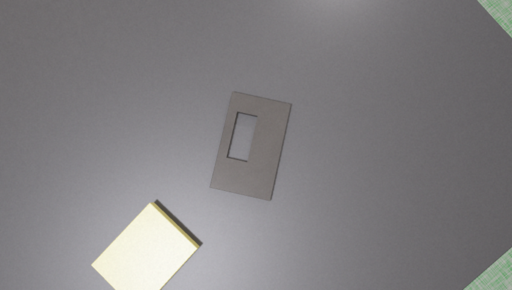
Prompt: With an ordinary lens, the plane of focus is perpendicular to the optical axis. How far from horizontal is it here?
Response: approximately 7 degrees

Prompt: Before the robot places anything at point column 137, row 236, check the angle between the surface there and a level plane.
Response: approximately 0 degrees

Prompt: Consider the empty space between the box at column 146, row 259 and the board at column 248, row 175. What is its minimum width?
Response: approximately 6.4 cm

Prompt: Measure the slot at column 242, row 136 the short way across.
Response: approximately 2.8 cm

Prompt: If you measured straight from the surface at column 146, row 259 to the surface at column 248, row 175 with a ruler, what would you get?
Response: approximately 16.4 cm

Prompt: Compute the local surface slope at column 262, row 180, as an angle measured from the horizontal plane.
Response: approximately 0 degrees

